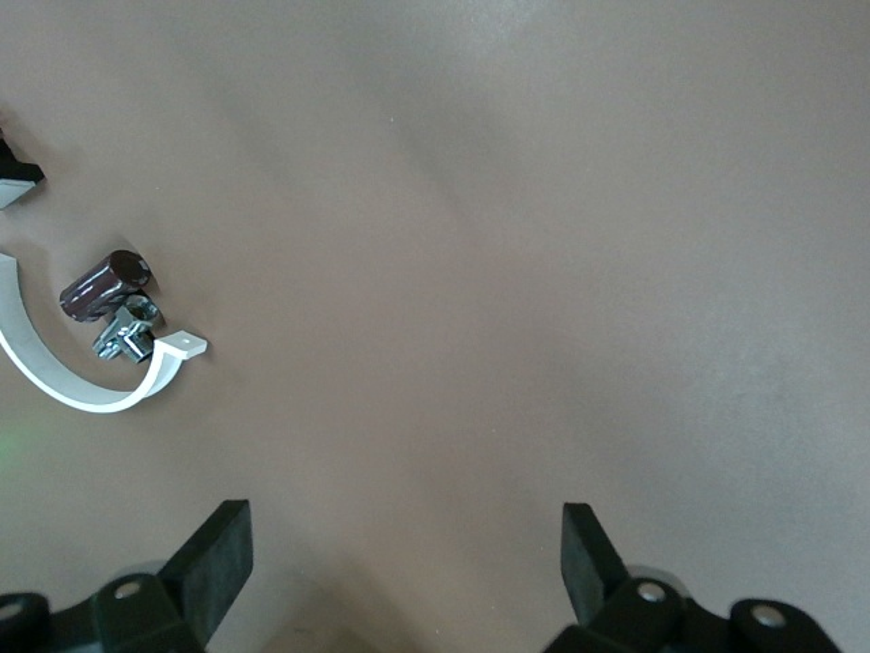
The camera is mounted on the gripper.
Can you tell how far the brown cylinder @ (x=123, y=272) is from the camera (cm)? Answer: 36.0 cm
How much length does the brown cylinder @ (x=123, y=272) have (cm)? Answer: 6.6 cm
